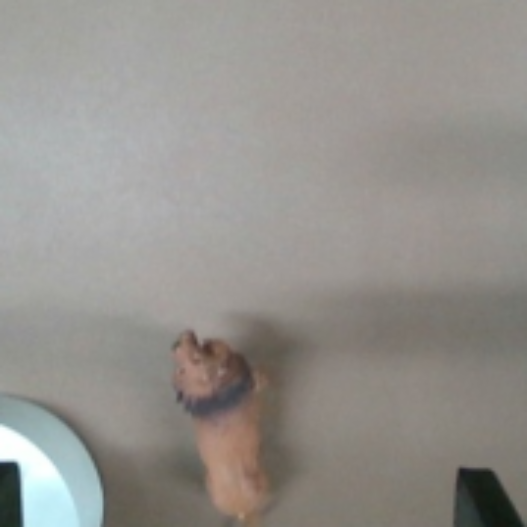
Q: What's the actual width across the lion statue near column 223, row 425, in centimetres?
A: Approximately 3.1 centimeters.
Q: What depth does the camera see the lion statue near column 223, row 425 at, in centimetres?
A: Approximately 32.2 centimeters.
